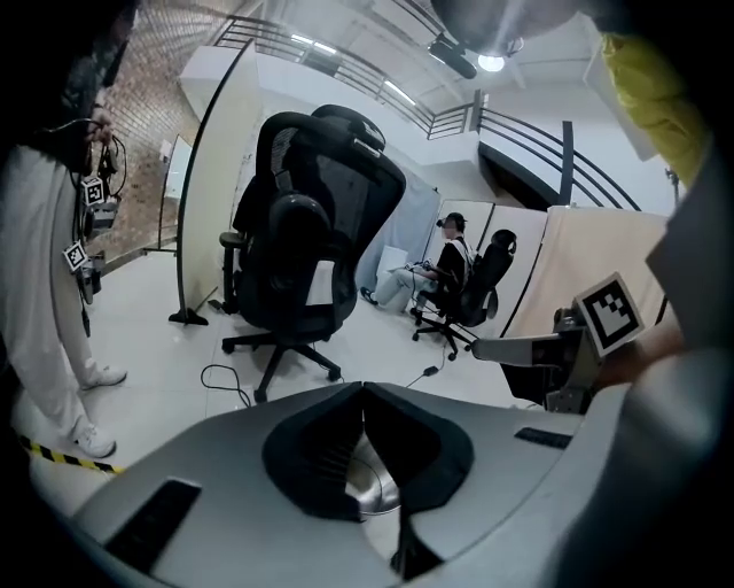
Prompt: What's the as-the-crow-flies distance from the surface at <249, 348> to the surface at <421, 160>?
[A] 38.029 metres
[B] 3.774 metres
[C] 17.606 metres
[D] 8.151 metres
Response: B

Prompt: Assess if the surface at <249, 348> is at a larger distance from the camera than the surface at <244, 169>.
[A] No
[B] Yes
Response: A

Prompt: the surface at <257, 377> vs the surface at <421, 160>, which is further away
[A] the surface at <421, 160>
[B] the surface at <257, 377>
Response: A

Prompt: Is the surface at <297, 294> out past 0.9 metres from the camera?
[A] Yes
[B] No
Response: B

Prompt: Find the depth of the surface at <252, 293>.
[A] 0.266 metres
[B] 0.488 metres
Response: B

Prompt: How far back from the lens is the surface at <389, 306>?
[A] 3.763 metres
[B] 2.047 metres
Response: B

